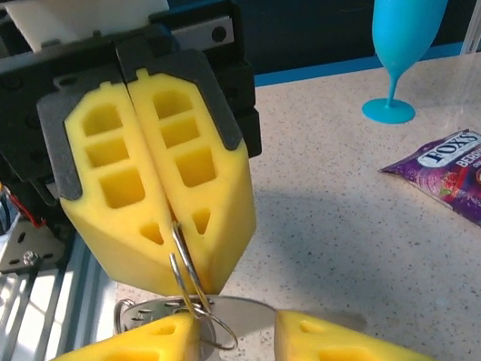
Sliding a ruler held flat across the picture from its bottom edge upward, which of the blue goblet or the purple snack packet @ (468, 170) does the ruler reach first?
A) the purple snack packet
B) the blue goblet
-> A)
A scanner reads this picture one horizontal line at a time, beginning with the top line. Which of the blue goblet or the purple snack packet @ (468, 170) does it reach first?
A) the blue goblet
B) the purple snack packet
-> A)
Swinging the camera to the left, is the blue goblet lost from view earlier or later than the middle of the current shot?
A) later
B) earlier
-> B)
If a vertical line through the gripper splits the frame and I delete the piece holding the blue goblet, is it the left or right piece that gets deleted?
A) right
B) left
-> A)
